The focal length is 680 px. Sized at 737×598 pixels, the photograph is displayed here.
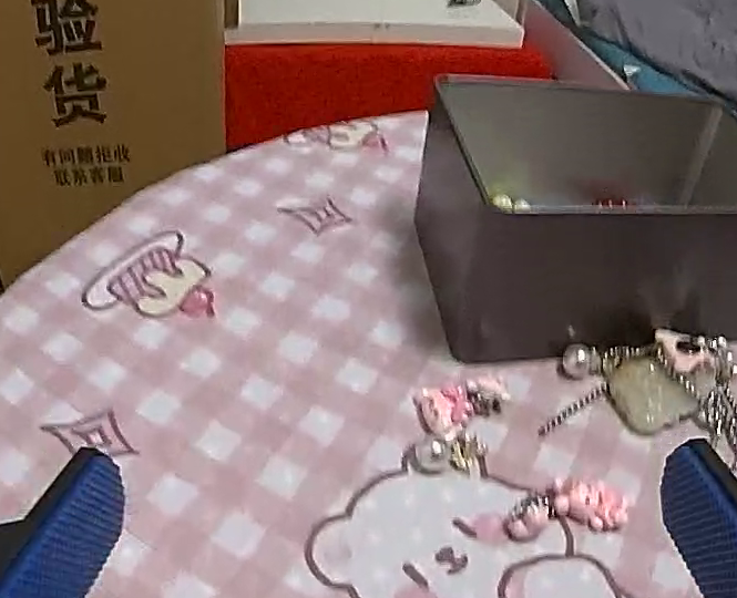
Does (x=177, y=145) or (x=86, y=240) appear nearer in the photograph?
(x=86, y=240)

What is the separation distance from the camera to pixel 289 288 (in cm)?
26.5

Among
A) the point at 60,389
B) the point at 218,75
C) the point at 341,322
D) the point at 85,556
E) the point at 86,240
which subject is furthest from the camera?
the point at 218,75

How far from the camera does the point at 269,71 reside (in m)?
1.347

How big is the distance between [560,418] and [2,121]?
3.385 feet

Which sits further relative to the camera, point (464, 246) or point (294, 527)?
point (464, 246)

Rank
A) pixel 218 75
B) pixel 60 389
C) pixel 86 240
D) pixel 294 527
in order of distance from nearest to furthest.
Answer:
pixel 294 527, pixel 60 389, pixel 86 240, pixel 218 75

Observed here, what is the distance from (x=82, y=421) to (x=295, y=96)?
50.31 inches

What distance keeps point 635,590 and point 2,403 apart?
0.692ft

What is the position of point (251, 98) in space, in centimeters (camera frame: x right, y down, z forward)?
(-24.8, -41.8, 137.8)

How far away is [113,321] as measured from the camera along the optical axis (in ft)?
0.798

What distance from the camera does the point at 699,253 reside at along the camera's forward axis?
8.67 inches

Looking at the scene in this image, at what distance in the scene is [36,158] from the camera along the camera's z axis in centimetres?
101.5

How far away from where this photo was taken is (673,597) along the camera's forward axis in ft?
0.577

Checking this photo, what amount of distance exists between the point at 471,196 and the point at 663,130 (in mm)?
139

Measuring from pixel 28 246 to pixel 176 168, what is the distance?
32.0 cm

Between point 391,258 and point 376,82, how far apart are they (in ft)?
3.962

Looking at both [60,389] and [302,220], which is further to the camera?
[302,220]

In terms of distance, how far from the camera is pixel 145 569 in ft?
0.571

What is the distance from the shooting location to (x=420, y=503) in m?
0.199

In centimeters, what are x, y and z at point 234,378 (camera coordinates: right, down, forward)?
(-4.6, 2.7, 23.0)

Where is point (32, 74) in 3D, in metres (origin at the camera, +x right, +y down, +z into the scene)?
(-0.517, -0.335, 0.919)

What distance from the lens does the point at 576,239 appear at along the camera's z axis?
0.209 meters
